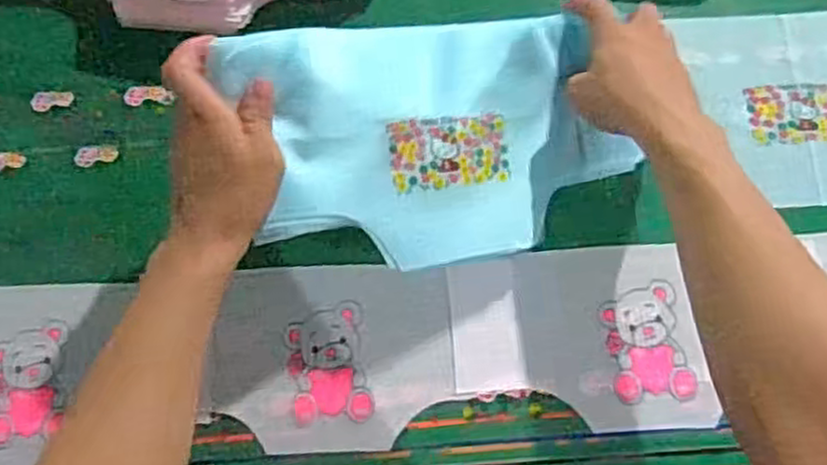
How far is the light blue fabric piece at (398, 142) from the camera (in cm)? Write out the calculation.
Edges: (207, 63), (642, 159)
Real size ≈ 32.3 cm
Apparent size = sqrt((642 - 207)^2 + (159 - 63)^2) = 445 px
Focal length ≈ 740 px
Distance from the camera = focal length * real size / apparent size = 740 * 32.3 / 445 = 53.7 cm
